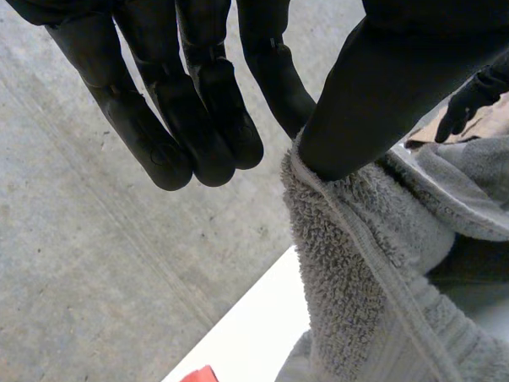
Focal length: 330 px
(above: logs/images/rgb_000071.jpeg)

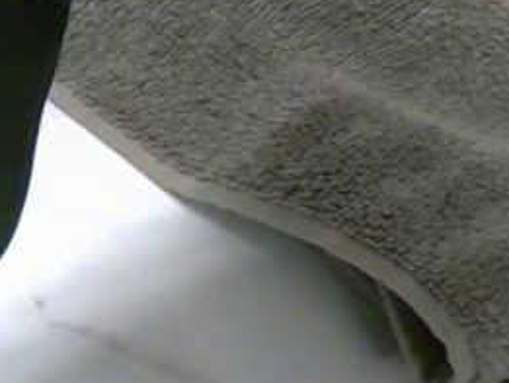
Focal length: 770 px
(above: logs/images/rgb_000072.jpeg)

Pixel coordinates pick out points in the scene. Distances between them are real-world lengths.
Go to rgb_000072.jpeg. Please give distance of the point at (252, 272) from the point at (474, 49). 12.0 centimetres
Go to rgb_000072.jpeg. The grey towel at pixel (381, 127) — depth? 24.6 centimetres
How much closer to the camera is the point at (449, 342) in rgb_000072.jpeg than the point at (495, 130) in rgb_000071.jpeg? 27.3 centimetres
